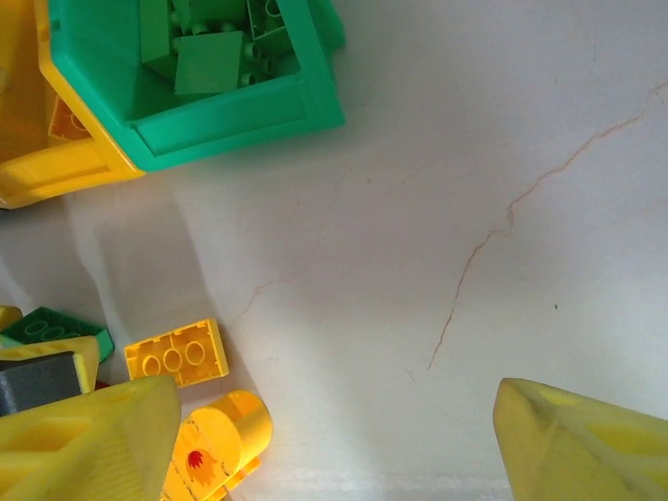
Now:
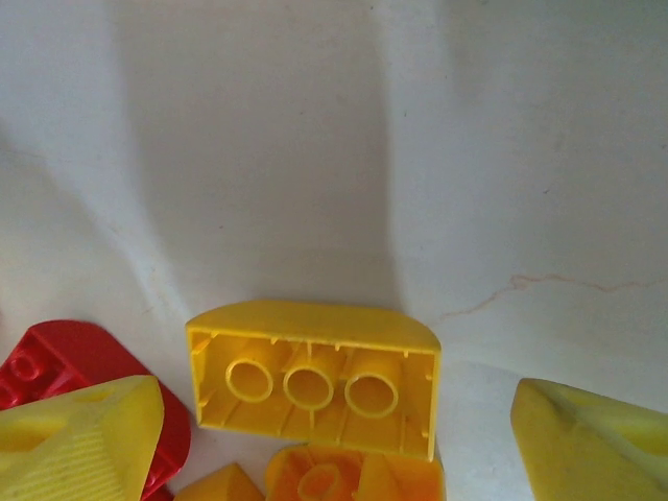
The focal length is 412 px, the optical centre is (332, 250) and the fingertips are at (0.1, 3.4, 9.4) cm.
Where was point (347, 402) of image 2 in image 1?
[186, 360]
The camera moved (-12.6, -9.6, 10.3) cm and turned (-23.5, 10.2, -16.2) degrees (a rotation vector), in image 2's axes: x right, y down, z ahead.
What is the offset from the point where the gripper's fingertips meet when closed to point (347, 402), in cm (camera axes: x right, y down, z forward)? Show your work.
Same point in image 1: (186, 360)
Lens distortion: small
Without the rotation = (186, 360) rotated by (23.5, -10.2, 16.2) degrees = (95, 132)
Disparity in y = 132 - 402 = -270 px
Pixels from centre = 132 - 250 = -118 px
Depth = (focal length * move down - pixels from centre * move ahead) / disparity = (412 * (-9.6) - (-118) * 10.3) / (-270) = (-3955.2 - (-1215.4)) / (-270) = -2739.8 / (-270) = 10.1 cm
Right of the camera = (x - centre x) * depth / focal length = (347 - 332) * 10.1 / 412 = 0.4 cm
Down from the camera = (y - centre y) * depth / focal length = (402 - 250) * 10.1 / 412 = 3.7 cm
Offset = (right, down, depth) - fingertips = (0.4, 3.7, 10.1) - (0.1, 3.4, 9.4) = (0.3, 0.3, 0.7) cm
Between the fingers? yes
